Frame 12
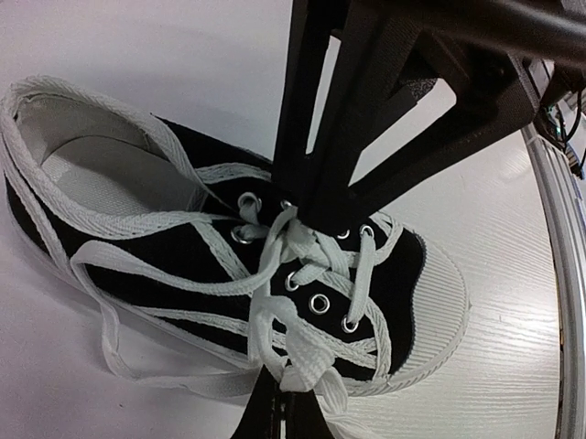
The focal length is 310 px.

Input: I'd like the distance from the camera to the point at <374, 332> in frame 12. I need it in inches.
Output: ~4.9 in
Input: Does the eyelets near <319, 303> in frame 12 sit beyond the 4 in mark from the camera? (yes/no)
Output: Yes
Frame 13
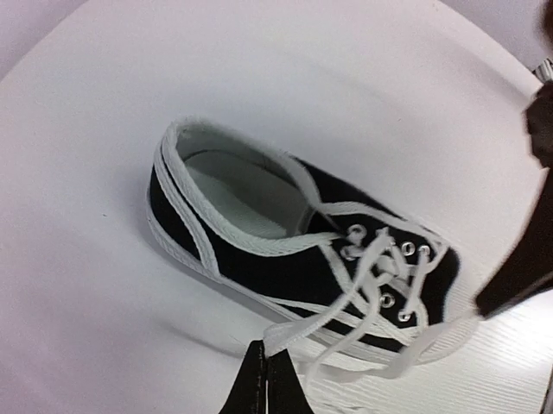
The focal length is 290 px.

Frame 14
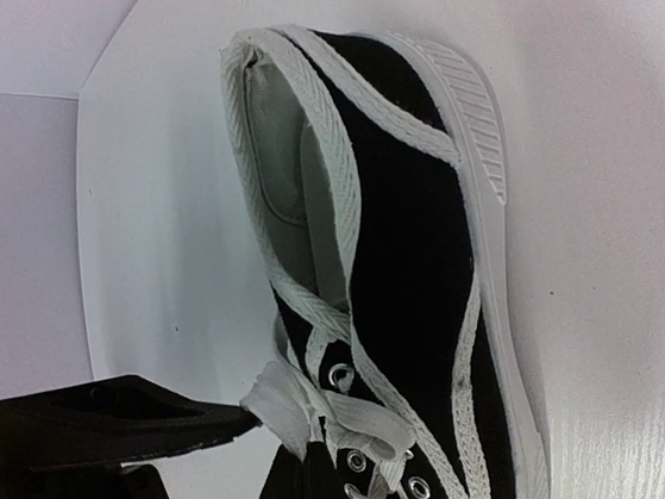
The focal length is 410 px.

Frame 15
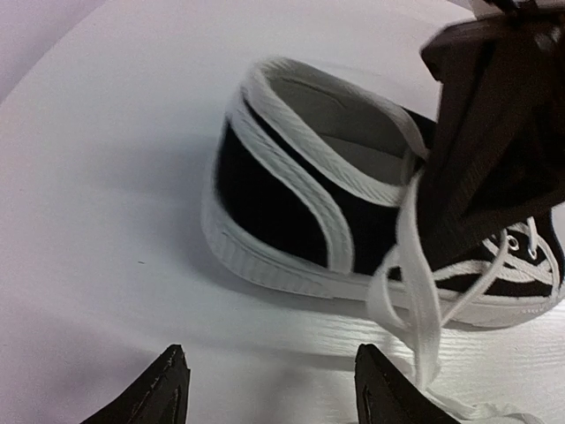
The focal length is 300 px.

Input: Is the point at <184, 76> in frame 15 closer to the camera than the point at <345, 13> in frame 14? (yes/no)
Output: No
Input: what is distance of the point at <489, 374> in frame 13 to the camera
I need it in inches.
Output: ~7.2 in
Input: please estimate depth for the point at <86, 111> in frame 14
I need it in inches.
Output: ~20.5 in
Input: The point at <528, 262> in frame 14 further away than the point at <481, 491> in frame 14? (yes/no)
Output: Yes
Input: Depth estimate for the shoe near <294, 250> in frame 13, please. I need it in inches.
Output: ~5.1 in
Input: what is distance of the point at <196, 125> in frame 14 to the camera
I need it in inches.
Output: ~11.1 in
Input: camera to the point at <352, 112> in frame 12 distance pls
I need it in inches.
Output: ~2.7 in
